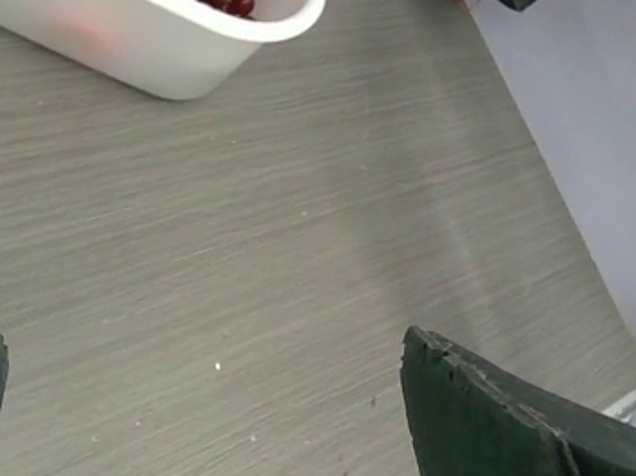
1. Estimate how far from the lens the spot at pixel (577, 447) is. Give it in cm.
8.3 cm
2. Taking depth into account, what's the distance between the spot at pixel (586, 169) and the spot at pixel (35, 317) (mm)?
679 mm
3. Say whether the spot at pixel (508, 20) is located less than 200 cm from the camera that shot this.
Yes
